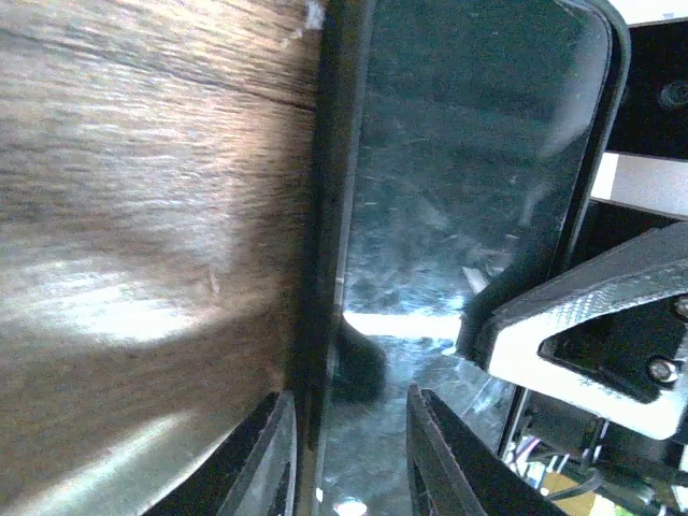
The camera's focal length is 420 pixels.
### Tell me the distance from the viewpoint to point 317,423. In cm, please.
10.1 cm

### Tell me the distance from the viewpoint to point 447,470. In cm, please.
6.1 cm

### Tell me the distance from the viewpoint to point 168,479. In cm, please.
8.4 cm

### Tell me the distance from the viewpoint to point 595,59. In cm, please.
10.0 cm

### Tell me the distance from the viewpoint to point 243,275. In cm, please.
8.4 cm

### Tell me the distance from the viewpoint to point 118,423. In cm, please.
7.1 cm

